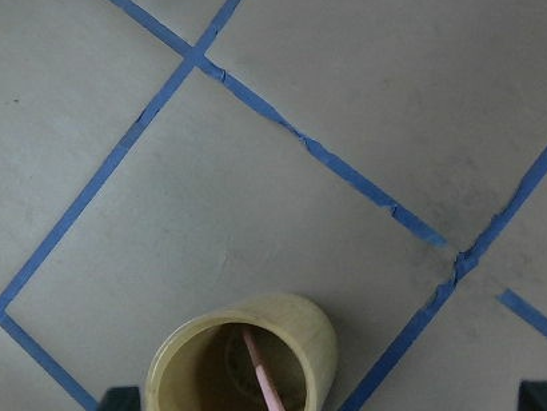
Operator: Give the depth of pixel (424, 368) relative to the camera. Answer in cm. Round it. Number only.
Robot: 40
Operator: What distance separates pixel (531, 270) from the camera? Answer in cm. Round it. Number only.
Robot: 39
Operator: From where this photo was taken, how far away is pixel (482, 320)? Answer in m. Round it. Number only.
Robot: 0.40
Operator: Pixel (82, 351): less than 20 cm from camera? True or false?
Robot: false
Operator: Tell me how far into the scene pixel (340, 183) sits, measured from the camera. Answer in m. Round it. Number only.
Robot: 0.42
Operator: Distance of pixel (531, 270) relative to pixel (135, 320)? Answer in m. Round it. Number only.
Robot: 0.27
